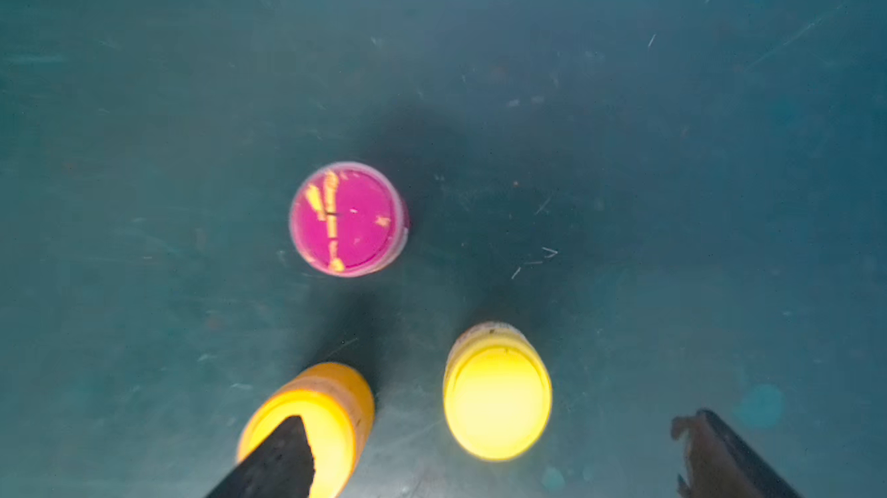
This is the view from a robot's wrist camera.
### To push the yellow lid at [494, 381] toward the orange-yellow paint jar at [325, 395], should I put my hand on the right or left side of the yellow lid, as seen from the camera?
right

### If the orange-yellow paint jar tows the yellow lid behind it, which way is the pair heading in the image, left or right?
left

